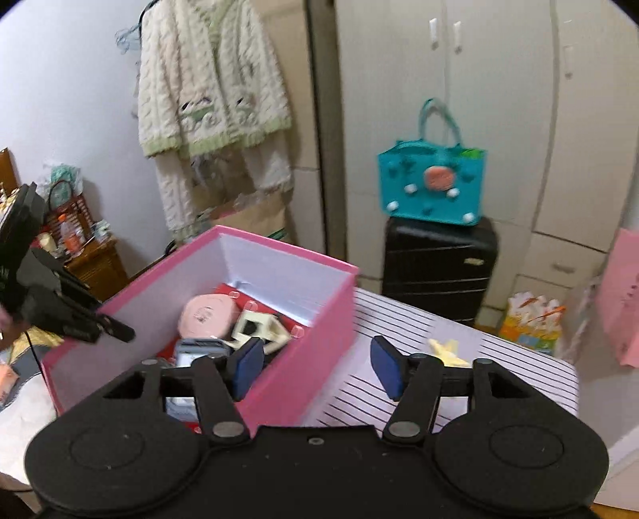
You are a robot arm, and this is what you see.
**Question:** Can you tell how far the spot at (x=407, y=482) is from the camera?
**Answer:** 42mm

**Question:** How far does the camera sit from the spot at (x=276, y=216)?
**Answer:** 1262mm

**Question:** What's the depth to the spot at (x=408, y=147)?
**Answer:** 751mm

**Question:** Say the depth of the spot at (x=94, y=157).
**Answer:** 1061mm

